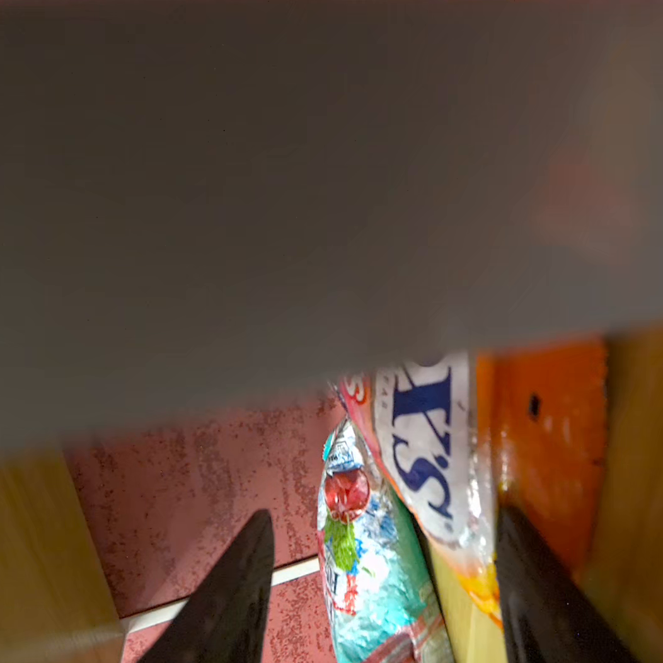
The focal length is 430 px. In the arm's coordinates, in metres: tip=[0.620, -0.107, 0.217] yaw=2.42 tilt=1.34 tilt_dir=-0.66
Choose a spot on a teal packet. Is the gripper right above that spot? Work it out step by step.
Teal packet: at (365, 551)
Going straight down, the gripper lands at: (428, 519)
Gap right in the picture ≈ -0.036 m
Gap up in the picture ≈ -0.069 m
Picture right, in the arm's axes = (cos(yaw), sin(yaw)) = (cos(2.42), sin(2.42)) = (-0.751, 0.661)
Picture up, in the arm's axes = (-sin(yaw), cos(yaw)) = (-0.661, -0.751)
Move = gap right · picture right + gap up · picture up = -0.036 · (-0.751, 0.661) + (-0.069) · (-0.661, -0.751) = (0.073, 0.028) m
Target = tip + move = (0.620, -0.107) + (0.073, 0.028) = (0.693, -0.079) m
Length of the move = √(0.073² + 0.028²) = 0.078 m
Lined up (within 0.02 m)? 0.078 ≥ 0.02, so no
